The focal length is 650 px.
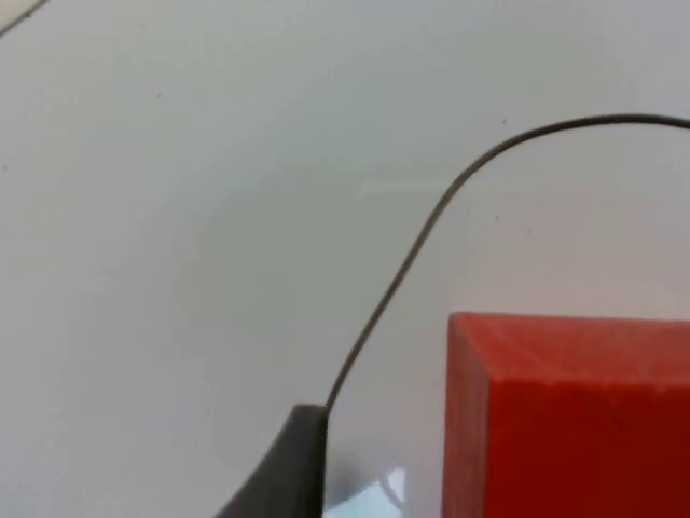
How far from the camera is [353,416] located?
0.13 metres

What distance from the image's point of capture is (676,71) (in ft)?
0.41

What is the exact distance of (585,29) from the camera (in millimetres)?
124

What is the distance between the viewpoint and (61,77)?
0.13 m

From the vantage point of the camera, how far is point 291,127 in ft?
0.42

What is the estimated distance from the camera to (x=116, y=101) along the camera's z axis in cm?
12.8

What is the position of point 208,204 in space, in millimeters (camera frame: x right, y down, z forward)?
(-27, -14, 130)

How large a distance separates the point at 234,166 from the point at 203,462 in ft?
0.20

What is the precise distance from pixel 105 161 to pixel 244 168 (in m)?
0.03

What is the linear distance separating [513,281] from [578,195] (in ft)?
0.07

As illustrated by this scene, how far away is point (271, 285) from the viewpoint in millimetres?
131

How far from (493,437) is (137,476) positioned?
0.09 m

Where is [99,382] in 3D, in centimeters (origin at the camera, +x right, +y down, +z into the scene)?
(-5.0, 2.1, 13.5)

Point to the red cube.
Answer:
[571,422]

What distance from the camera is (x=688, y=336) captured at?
111mm
